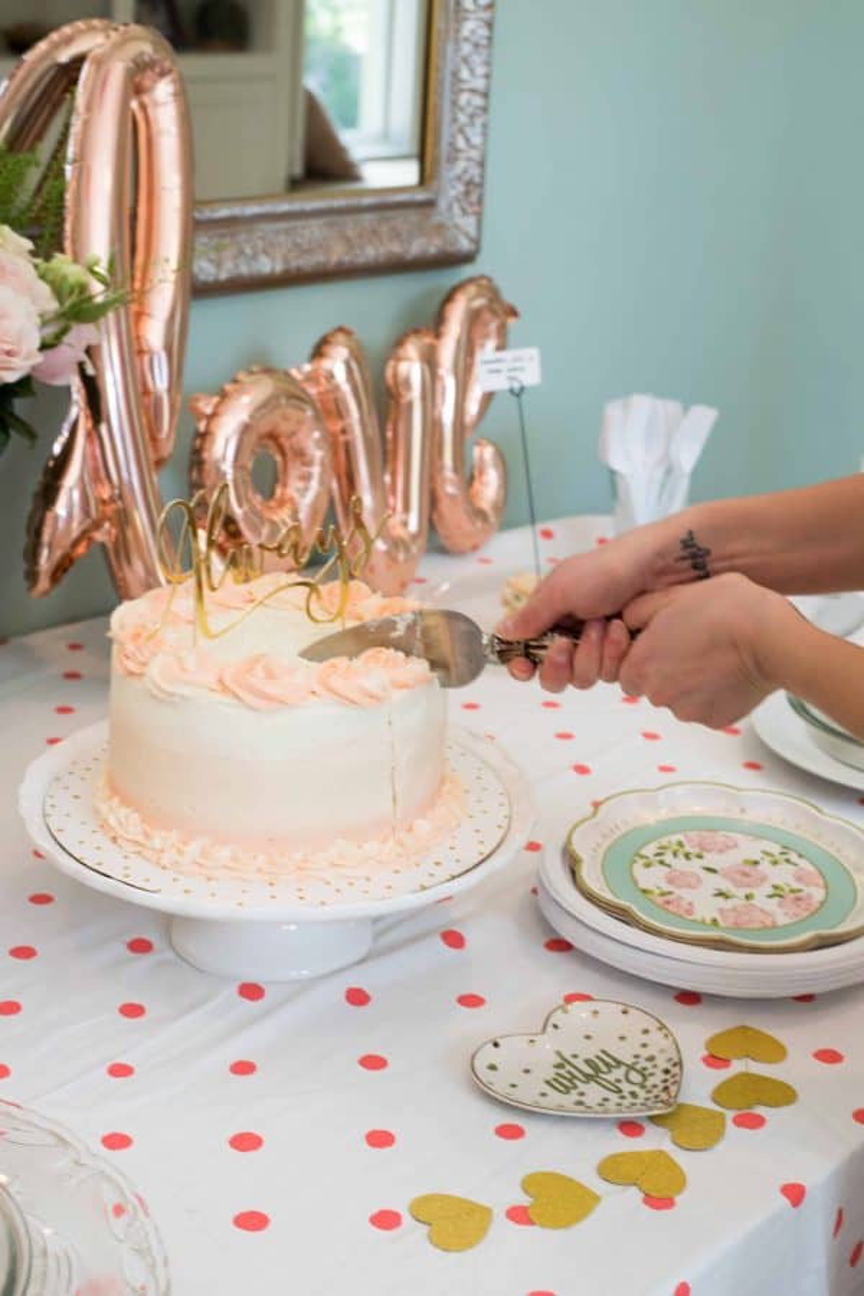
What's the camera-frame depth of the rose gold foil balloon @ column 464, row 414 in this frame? 2.234 m
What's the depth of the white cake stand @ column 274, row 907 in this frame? 1.420 m
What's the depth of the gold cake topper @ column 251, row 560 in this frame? 1.634 m
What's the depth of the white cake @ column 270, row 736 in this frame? 1.453 m
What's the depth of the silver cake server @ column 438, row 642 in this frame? 1.535 m
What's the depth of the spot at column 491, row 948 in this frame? 1.544 m
